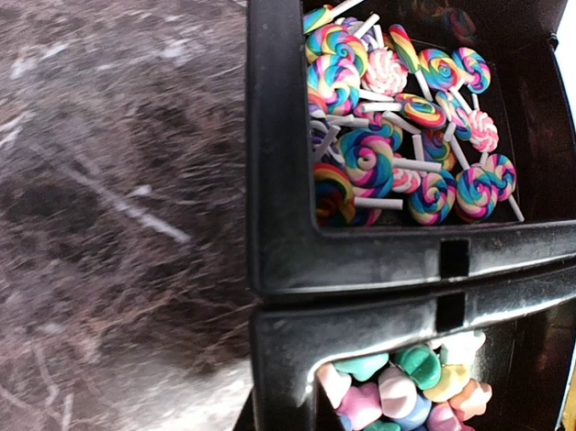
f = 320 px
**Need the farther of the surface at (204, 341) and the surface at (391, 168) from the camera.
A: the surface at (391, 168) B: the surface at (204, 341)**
B: the surface at (204, 341)

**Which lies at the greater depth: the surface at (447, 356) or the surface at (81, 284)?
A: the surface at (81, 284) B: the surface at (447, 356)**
A: the surface at (81, 284)

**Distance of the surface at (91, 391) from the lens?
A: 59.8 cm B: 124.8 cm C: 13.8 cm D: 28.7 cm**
C: 13.8 cm

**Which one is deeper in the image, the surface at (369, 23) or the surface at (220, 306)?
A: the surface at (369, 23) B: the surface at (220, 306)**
B: the surface at (220, 306)

